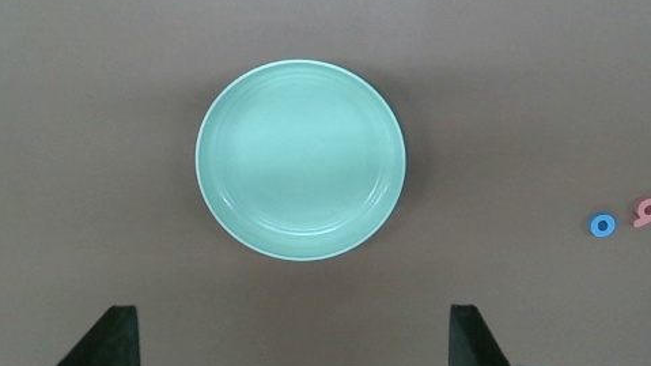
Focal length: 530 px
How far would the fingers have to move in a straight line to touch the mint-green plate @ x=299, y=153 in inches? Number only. 13.9
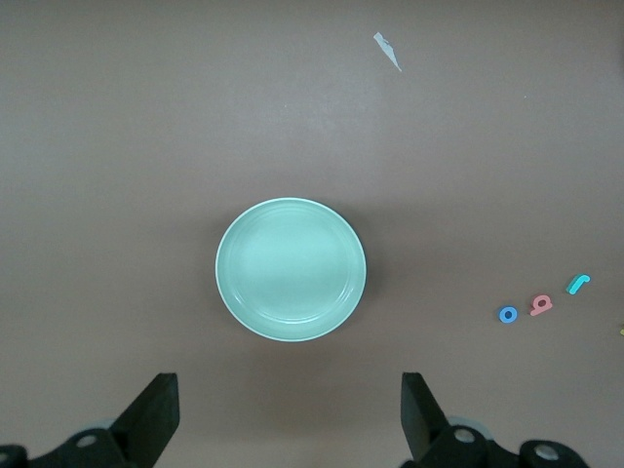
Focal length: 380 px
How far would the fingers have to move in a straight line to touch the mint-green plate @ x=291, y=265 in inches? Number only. 14.0
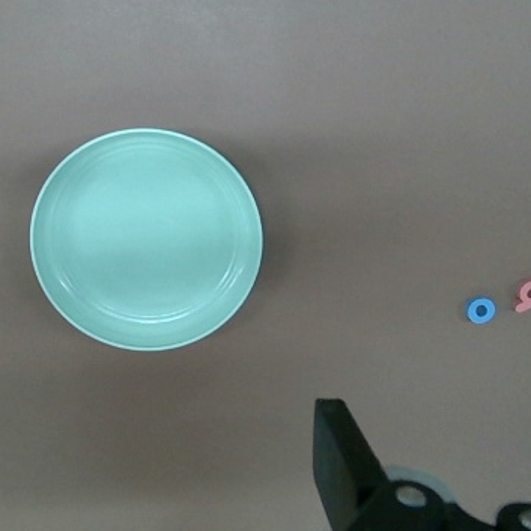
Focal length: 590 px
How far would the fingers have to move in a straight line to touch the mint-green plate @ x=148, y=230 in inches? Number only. 13.9
